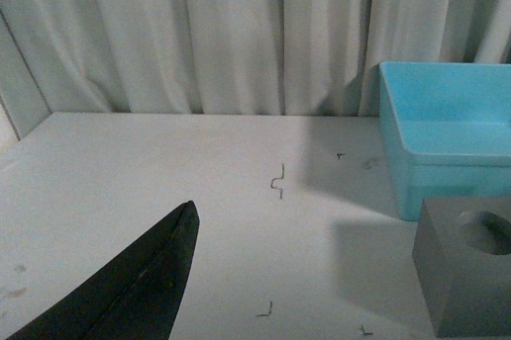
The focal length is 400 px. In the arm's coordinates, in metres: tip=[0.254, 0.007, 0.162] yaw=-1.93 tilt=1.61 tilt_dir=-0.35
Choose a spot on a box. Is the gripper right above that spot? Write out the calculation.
Box: pixel (493, 167)
Going straight down, the gripper lands: below the image
Gap right in the image: about 0.176 m
Gap up in the image: about 0.250 m
Image right, in the arm's axes = (cos(yaw), sin(yaw)) = (cos(-1.93), sin(-1.93)) = (-0.352, -0.936)
Image up, in the arm's axes = (-sin(yaw), cos(yaw)) = (0.936, -0.352)
Move = gap right * image right + gap up * image up = 0.176 * (-0.352, -0.936) + 0.250 * (0.936, -0.352) = (0.172, -0.253) m
New position = tip + move = (0.254, 0.007) + (0.172, -0.253) = (0.426, -0.246) m
Length of the move = sqrt(0.172^2 + (-0.253)^2) = 0.306 m
Lined up (within 0.02 m)? 0.306 >= 0.02, so no
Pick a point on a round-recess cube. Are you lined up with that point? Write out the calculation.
Round-recess cube: pixel (473, 277)
Going straight down, the gripper lands: below the image
Gap right in the image: about 0.117 m
Gap up in the image: about 0.127 m
Image right, in the arm's axes = (cos(yaw), sin(yaw)) = (cos(-1.93), sin(-1.93)) = (-0.352, -0.936)
Image up, in the arm's axes = (-sin(yaw), cos(yaw)) = (0.936, -0.352)
Move = gap right * image right + gap up * image up = 0.117 * (-0.352, -0.936) + 0.127 * (0.936, -0.352) = (0.078, -0.154) m
New position = tip + move = (0.254, 0.007) + (0.078, -0.154) = (0.332, -0.147) m
Length of the move = sqrt(0.078^2 + (-0.154)^2) = 0.173 m
Lined up (within 0.02 m)? 0.173 >= 0.02, so no
